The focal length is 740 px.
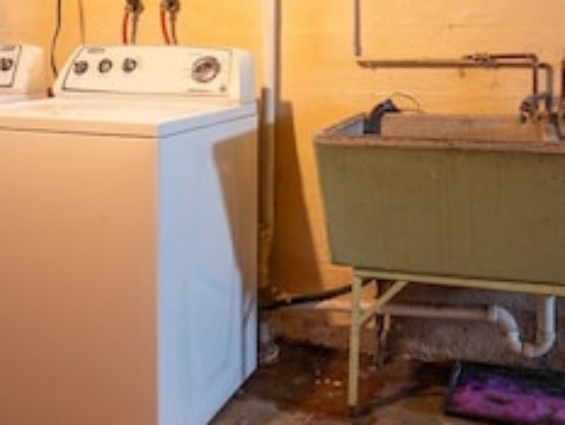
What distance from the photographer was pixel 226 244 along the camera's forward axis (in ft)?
7.90

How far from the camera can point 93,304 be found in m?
2.05

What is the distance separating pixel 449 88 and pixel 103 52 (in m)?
1.27

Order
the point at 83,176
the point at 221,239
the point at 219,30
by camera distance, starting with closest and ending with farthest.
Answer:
the point at 83,176 → the point at 221,239 → the point at 219,30

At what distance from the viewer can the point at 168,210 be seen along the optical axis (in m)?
1.99

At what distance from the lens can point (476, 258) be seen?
2.11 m

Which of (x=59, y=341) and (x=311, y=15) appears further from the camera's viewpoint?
(x=311, y=15)

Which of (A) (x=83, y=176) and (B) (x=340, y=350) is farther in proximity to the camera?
(B) (x=340, y=350)

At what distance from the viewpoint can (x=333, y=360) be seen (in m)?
2.87

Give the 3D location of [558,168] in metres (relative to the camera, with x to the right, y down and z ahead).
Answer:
(0.73, -0.12, 1.91)

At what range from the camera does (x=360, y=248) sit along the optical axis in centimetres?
222

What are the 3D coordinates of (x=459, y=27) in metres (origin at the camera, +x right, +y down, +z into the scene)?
(0.64, -0.66, 2.56)

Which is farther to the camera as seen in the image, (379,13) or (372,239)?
(379,13)

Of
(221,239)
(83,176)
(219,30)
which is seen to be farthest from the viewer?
(219,30)

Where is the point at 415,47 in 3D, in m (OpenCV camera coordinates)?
(0.49, -0.61, 2.62)

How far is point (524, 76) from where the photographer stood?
8.23 ft

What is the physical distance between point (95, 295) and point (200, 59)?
3.02 ft

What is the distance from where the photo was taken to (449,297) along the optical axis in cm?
271

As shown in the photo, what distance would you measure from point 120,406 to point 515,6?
1.81 meters

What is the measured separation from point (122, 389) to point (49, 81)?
1544 millimetres

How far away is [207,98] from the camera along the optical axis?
2.48 m

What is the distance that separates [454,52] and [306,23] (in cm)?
57

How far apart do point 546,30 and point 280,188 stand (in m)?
1.15
